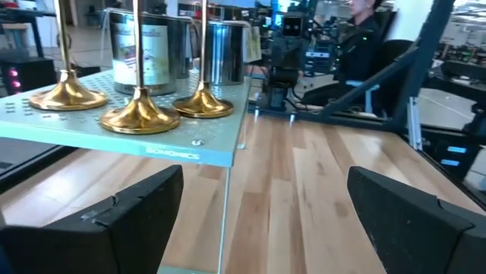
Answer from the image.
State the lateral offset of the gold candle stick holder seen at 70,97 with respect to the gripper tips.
left: 0.177 m
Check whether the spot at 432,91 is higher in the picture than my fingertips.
yes
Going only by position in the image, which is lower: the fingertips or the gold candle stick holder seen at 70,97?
the fingertips
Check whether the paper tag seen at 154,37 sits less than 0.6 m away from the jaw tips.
yes
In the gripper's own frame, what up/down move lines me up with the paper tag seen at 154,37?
up: 0.068 m
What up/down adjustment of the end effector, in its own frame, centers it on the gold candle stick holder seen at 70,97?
up: 0.013 m
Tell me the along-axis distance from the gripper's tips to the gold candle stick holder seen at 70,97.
~0.134 m
